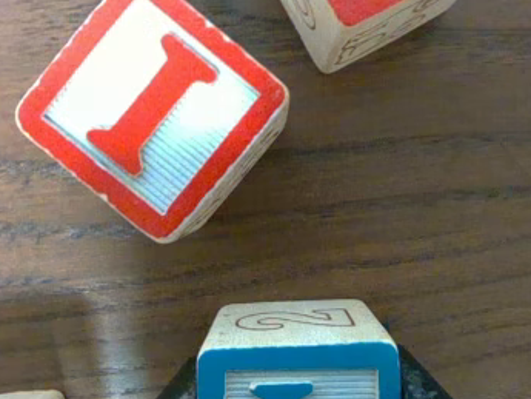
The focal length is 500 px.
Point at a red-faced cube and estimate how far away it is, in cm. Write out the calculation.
Pixel: (153, 108)
Opposite edges: (91, 187), (219, 31)
Apparent size = √((219 - 91)² + (187 - 31)²) = 202 px
Physical size ≈ 2.9 cm
Depth = focal length × physical size / apparent size = 500 × 2.9 / 202 = 7.2 cm
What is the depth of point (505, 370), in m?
0.106
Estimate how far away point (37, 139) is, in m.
0.072
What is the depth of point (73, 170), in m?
0.073
